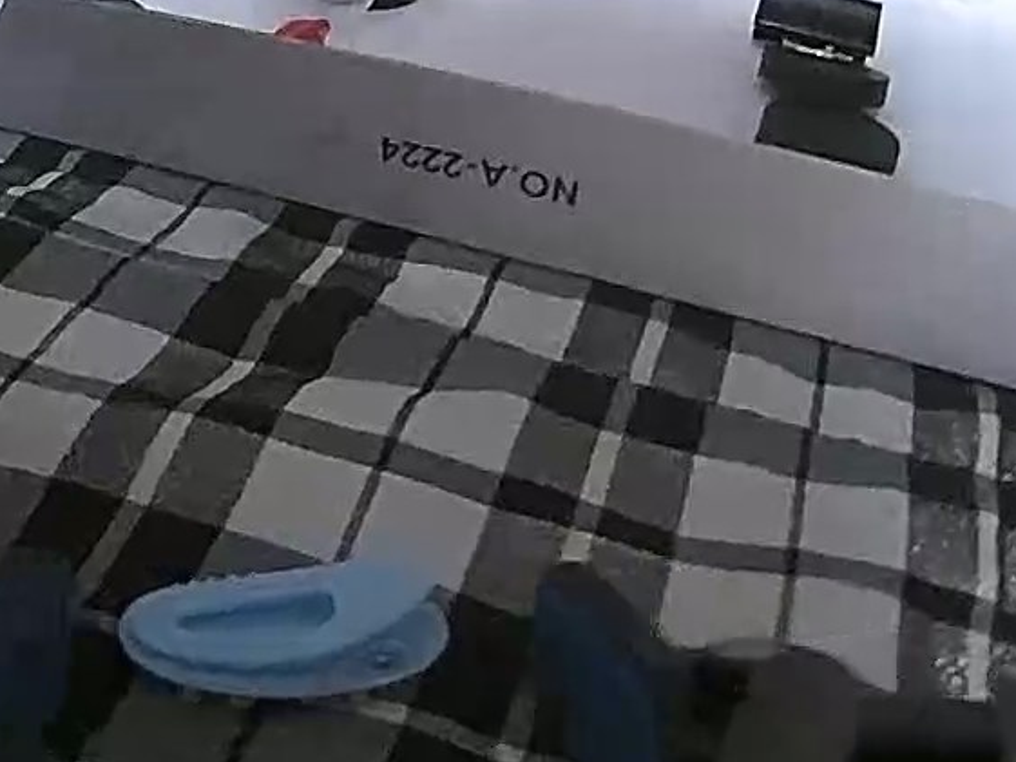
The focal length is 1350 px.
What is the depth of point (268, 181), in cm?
26.4
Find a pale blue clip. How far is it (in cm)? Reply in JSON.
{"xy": [283, 630], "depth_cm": 15.9}
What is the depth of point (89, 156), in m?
0.278
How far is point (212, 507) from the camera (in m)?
0.191
